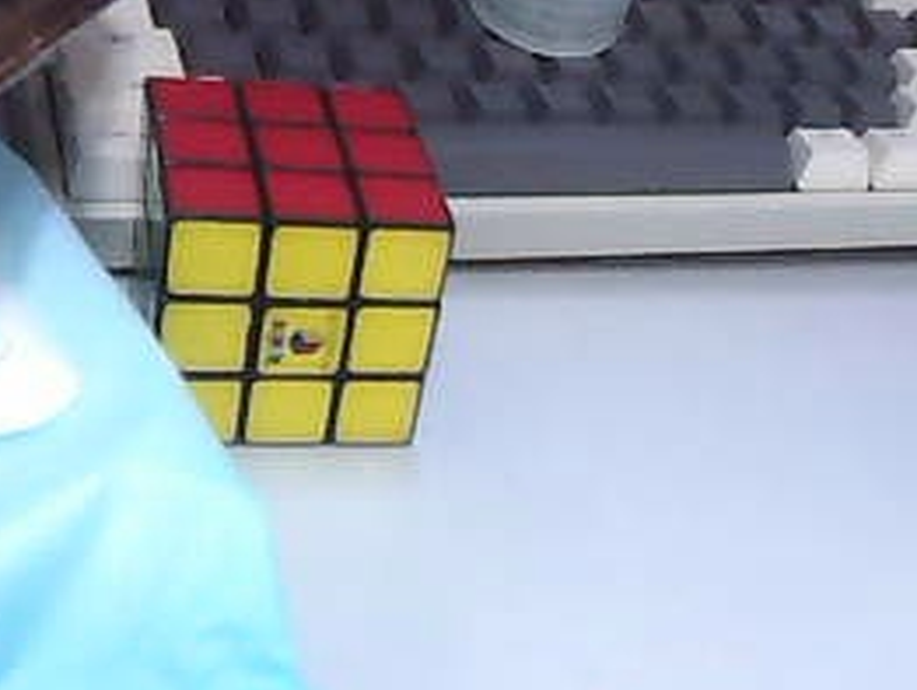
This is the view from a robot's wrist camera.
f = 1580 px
(1) How far should the jaws open to grab the colourful puzzle cube? Give it in mm. Leave out the unit.
Solution: 55
(2) Work out how far the colourful puzzle cube is from the camera's viewpoint. Give it in mm. Leave out the unit.
Solution: 297
